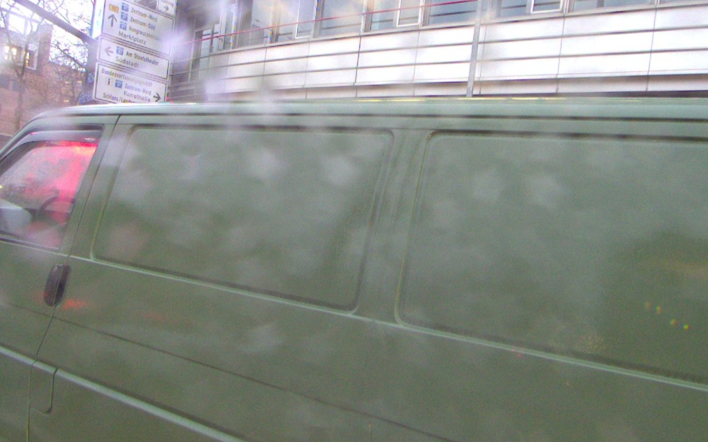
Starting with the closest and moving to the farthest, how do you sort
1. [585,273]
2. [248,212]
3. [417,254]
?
[585,273] < [417,254] < [248,212]

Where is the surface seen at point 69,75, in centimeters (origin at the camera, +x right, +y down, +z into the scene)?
(-777, -381, 1471)

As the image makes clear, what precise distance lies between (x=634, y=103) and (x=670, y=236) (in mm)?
401

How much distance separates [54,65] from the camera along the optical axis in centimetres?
1451

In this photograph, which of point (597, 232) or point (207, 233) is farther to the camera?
point (207, 233)

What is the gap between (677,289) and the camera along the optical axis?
1238 millimetres

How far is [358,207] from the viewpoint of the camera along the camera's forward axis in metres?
1.63

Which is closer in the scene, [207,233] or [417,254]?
[417,254]

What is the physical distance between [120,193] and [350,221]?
1.06 meters

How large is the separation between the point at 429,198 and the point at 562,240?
1.30 feet

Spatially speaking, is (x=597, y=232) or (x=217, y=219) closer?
(x=597, y=232)

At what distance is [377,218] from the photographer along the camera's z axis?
4.68 feet

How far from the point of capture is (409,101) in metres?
1.69

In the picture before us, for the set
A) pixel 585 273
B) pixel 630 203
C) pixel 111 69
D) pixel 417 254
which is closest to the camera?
pixel 585 273

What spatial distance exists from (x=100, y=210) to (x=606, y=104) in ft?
5.55

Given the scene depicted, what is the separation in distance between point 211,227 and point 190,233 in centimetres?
14

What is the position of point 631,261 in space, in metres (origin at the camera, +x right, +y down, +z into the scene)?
(0.62, 0.09, 1.28)

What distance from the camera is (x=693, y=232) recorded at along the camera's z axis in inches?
45.6

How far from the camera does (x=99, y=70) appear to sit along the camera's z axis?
582 inches

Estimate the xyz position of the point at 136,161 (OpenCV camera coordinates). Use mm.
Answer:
(-830, -220, 2060)

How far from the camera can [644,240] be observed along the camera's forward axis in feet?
3.87

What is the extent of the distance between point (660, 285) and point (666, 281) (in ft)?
0.33

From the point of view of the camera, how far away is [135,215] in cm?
196
